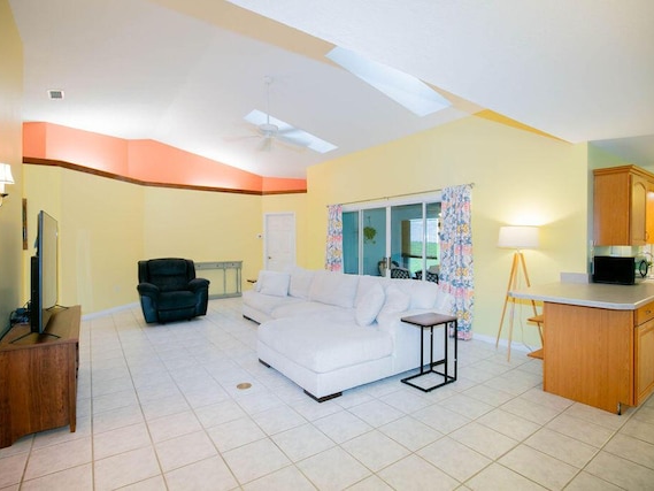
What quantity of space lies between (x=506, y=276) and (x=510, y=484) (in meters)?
2.94

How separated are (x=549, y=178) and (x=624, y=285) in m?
1.32

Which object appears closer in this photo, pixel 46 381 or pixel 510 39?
pixel 510 39

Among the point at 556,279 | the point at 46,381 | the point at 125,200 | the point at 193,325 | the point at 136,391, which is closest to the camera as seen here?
the point at 46,381

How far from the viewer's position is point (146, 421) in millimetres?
2530

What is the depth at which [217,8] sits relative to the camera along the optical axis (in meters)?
3.27

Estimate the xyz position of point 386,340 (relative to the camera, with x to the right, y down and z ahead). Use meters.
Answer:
(0.55, 0.88, 3.20)

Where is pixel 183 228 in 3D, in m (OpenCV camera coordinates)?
(-3.16, -0.38, 7.43)

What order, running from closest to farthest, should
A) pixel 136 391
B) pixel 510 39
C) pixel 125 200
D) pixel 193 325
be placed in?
pixel 510 39
pixel 136 391
pixel 193 325
pixel 125 200

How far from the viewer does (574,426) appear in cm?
255

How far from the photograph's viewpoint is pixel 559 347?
302cm

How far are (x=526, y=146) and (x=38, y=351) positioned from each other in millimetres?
5091

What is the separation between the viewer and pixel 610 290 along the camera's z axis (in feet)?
10.6

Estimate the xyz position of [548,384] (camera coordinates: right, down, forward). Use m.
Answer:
(1.94, 1.22, 3.09)

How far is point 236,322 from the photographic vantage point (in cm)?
553

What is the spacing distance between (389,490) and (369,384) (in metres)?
1.38

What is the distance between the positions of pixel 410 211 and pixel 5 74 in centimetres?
504

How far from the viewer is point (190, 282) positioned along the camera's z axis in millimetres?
5824

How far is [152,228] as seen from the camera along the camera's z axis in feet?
23.2

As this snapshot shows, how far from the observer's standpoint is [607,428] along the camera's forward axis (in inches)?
99.1

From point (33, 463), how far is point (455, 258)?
4601 millimetres

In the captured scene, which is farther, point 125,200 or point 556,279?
point 125,200

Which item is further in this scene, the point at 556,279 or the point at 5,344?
the point at 556,279
